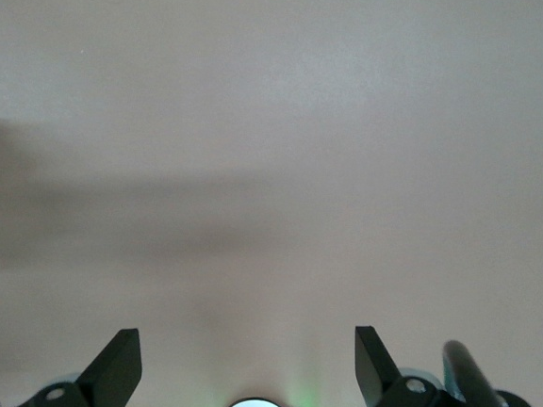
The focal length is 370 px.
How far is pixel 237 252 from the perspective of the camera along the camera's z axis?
2.181 ft

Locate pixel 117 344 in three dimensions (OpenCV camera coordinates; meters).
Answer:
(-0.057, 0.052, 0.134)

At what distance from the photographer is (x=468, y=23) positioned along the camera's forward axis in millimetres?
578

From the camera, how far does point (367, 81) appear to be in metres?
0.599

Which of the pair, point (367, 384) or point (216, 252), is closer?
point (367, 384)

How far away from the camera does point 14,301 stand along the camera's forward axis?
68.8 centimetres

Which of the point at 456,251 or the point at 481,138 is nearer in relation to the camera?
the point at 481,138

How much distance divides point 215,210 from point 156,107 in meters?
0.201

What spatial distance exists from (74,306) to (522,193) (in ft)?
2.784

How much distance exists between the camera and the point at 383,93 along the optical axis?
1.977ft

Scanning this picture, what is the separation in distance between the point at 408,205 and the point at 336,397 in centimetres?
41.2

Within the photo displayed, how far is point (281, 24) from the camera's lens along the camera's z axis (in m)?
0.579

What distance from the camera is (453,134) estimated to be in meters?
0.617

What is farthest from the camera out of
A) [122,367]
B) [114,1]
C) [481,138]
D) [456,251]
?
[456,251]

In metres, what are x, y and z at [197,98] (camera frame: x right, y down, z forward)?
(-0.123, -0.175, 0.605)

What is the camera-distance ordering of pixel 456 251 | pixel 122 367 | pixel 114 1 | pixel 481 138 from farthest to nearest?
pixel 456 251
pixel 481 138
pixel 114 1
pixel 122 367

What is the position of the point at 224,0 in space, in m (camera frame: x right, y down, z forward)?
(-0.074, -0.322, 0.572)

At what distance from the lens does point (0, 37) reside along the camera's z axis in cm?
58.5

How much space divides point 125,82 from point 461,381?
2.022 ft

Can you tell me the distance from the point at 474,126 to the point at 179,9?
0.524m

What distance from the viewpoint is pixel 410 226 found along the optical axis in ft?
2.141

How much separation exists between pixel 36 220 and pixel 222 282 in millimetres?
354
